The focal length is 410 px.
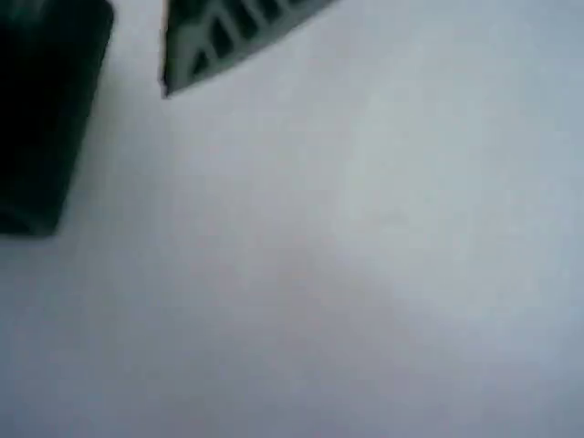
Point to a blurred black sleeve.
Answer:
(50,119)

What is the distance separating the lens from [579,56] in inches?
5.67

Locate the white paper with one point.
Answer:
(365, 275)

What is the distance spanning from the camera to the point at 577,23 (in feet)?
0.468

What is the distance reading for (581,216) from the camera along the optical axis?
0.510 ft
